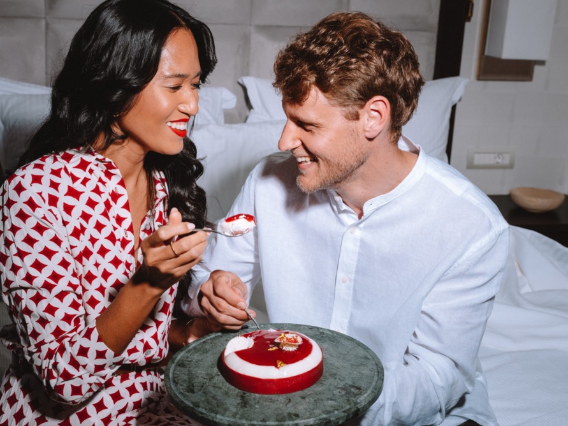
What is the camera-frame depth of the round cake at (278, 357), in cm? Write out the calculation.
Edge pixels: (220, 361), (323, 361)
Actual span parallel to the image plane ≈ 15.6 cm
Apparent span = 323 - 220 = 103 px
Focal length ≈ 680 px
Distance = focal length · actual span / apparent span = 680 · 15.6 / 103 = 103.0 cm
